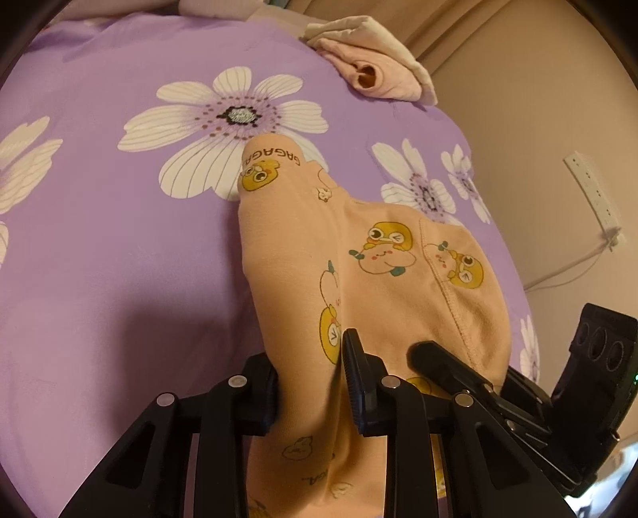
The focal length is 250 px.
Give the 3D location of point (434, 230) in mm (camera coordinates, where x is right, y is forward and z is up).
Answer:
(93, 179, 34)

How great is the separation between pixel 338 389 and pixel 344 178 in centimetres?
22.3

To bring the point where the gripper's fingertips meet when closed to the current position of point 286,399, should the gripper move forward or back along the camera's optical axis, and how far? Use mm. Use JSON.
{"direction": "back", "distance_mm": 44}

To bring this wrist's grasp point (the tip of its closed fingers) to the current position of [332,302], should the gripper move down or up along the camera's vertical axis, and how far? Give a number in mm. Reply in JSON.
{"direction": "up", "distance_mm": 21}

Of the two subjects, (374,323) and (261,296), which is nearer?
(261,296)

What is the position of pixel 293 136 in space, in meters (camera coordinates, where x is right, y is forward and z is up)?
(-0.028, 0.250, 0.158)

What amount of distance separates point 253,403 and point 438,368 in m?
0.10

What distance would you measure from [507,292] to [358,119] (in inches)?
17.24

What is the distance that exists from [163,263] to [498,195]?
116.9 centimetres

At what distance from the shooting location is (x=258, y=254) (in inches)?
4.16

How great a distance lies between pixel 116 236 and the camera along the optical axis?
0.385 feet

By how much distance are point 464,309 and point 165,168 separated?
9.68 inches

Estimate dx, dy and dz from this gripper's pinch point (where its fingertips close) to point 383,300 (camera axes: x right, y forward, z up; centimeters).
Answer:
(4.2, 2.1, 1.8)

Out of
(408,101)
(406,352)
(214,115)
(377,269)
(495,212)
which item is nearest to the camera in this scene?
(406,352)

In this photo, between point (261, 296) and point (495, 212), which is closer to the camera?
point (261, 296)

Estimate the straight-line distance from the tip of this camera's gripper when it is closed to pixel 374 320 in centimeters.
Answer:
3.8

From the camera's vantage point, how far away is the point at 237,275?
152mm

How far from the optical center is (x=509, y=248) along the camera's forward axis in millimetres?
802

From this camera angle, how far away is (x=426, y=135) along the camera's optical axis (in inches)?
17.60

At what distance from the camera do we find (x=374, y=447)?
102mm

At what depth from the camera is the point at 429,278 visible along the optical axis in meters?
0.16

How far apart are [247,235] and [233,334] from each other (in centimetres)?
6.1

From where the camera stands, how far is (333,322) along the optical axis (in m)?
0.11

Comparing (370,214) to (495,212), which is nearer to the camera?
(370,214)

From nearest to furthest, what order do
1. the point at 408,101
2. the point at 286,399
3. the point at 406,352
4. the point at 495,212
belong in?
the point at 286,399 < the point at 406,352 < the point at 408,101 < the point at 495,212

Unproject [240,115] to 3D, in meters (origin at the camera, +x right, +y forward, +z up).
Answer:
(-0.087, 0.226, 0.178)

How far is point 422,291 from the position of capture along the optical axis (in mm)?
153
